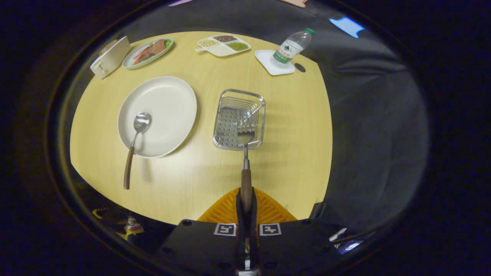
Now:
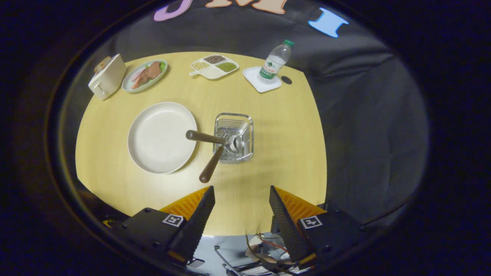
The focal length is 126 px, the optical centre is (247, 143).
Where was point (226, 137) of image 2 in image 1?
[229, 118]
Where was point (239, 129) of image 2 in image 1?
[246, 111]
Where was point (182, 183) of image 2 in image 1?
[175, 169]
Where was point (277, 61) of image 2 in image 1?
[295, 46]
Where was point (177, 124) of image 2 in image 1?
[175, 100]
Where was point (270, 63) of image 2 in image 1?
[286, 47]
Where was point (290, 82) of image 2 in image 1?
[303, 70]
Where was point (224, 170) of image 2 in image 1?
[224, 157]
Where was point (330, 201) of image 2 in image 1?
[328, 201]
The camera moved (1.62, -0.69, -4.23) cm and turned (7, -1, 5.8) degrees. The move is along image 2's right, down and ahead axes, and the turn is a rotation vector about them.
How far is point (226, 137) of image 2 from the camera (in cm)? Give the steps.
Match in image 1: (229, 118)
Lens distortion: small
With the camera's turn undone = (229, 118) rotated by (-7, 1, -5.8) degrees = (230, 136)
Parallax in x = 230 - 226 = 4 px, too small to triangulate
Depth by eye ≈ 33.4 cm
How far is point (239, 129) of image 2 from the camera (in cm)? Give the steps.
Match in image 1: (246, 111)
Lens distortion: too large to triangulate
Depth by eye ≈ 33.8 cm
